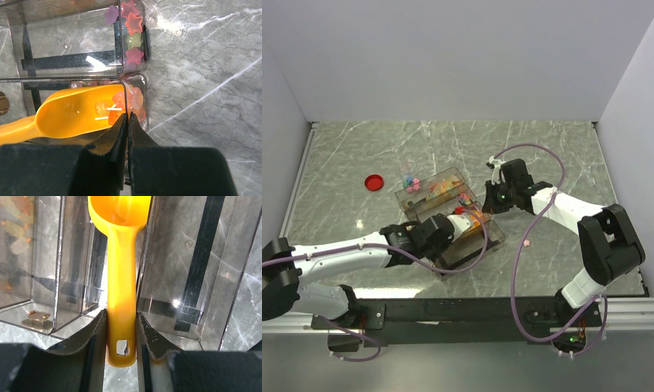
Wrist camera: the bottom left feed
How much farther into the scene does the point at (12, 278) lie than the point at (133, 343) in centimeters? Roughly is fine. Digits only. 12
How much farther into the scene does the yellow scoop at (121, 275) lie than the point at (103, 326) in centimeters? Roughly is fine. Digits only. 2
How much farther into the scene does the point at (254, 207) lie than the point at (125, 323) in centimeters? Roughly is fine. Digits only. 4
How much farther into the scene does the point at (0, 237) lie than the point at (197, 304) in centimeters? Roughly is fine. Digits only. 4
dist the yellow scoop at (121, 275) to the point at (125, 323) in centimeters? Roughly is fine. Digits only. 4
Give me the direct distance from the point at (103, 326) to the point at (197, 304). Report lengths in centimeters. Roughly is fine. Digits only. 13
